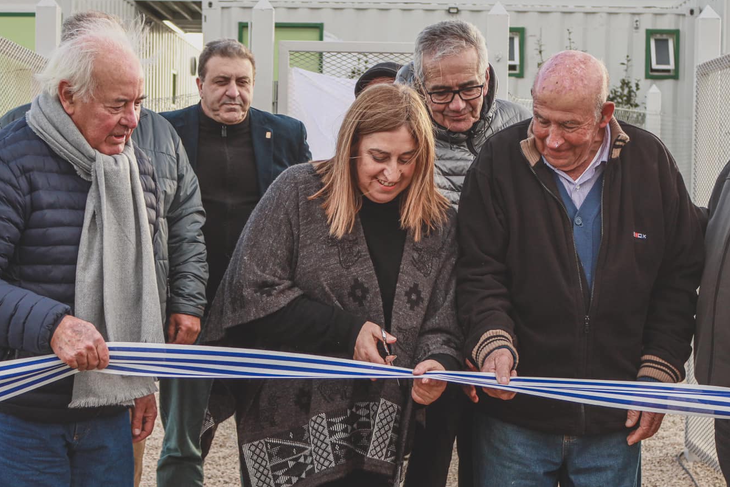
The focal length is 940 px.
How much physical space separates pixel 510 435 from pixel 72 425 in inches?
51.6

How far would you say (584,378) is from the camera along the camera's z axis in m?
2.83

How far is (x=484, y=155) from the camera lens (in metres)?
3.01

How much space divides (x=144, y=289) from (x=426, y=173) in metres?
0.91

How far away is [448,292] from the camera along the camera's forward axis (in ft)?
9.62

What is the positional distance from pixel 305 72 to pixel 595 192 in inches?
166

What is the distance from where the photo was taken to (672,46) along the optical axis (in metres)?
10.9

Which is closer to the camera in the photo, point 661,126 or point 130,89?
point 130,89

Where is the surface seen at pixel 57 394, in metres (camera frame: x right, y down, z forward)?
(-0.86, 0.42, 2.65)

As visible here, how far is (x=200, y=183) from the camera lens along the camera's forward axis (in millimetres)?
4352

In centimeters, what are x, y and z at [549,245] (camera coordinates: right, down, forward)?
(56, 1, 284)

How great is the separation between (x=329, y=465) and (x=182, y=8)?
1207 cm

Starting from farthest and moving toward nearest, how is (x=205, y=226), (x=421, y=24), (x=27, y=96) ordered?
(x=421, y=24)
(x=27, y=96)
(x=205, y=226)

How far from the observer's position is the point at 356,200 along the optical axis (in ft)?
9.42

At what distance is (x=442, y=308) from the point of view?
2917mm

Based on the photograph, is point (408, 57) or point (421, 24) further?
point (421, 24)

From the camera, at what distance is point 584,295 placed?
2.83 meters

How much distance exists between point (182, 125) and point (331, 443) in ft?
6.84

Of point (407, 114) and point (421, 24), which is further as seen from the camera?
point (421, 24)

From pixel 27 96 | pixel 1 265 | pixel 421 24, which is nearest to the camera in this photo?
pixel 1 265

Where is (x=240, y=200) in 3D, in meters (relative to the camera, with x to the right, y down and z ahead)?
(-0.57, -0.20, 4.33)

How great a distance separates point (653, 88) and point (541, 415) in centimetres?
875

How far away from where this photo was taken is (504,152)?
296cm
